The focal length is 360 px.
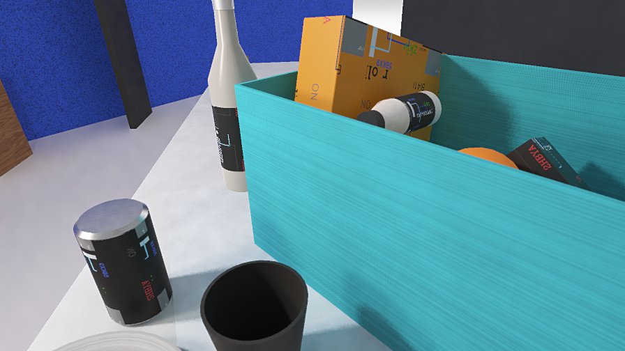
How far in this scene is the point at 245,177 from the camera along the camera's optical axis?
0.600 meters

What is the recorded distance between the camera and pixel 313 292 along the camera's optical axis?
413 mm

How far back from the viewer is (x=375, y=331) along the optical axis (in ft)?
1.165

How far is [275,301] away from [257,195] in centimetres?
14.3

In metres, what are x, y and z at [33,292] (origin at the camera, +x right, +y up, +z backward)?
(-1.057, -0.445, -1.346)

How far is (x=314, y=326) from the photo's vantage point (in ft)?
1.221

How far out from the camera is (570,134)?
43.0cm

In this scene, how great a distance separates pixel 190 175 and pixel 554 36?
74.2 cm

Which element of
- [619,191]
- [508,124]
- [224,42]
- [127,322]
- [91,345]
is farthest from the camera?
[224,42]

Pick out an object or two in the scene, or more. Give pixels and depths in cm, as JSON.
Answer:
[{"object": "can", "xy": [125, 260], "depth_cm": 33.7}, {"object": "bottle", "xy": [223, 95], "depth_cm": 53.1}]

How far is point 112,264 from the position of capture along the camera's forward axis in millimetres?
334

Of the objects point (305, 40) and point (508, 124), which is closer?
point (305, 40)

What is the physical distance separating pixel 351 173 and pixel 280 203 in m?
0.127

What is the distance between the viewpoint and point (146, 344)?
0.335 m

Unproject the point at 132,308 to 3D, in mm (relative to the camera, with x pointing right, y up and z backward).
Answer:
(-184, -136, -363)

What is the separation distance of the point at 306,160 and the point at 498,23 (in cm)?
77.3

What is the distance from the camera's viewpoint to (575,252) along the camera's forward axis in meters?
0.194
